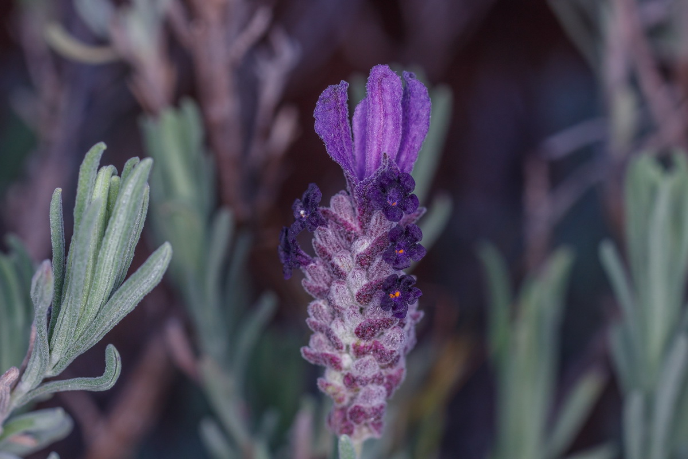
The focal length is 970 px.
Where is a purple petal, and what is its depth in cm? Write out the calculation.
Location: (382, 116)
Endpoints: (371, 174), (386, 65)
Apparent span = sqrt((386 - 371)^2 + (174 - 65)^2) = 110 px
Actual span ≈ 1.3 cm
Depth = focal length * actual span / apparent span = 970 * 1.3 / 110 = 11.5 cm
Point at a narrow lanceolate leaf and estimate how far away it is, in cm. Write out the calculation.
Location: (116, 242)
Endpoints: (78, 337), (147, 158)
Apparent span = sqrt((147 - 78)^2 + (337 - 158)^2) = 192 px
Actual span ≈ 2.2 cm
Depth = focal length * actual span / apparent span = 970 * 2.2 / 192 = 11.1 cm
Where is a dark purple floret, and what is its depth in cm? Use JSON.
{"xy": [290, 252], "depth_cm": 11.5}
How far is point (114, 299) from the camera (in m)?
0.114
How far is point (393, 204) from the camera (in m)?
0.109
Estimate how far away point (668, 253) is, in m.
0.147
